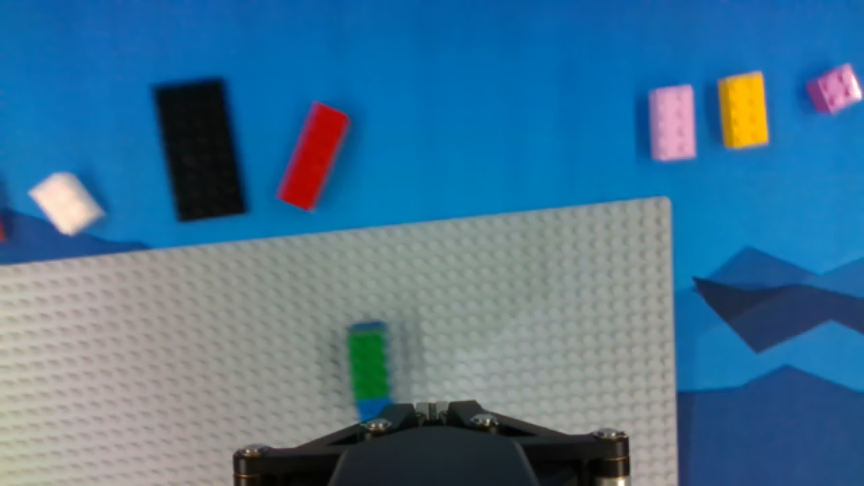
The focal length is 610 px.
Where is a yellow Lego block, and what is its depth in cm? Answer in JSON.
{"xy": [743, 88], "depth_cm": 27.9}
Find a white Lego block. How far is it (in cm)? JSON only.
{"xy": [61, 196], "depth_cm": 27.7}
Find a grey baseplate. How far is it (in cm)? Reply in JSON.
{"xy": [176, 353], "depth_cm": 29.8}
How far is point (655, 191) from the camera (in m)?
0.29
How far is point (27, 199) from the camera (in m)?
0.29
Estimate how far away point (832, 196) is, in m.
0.30
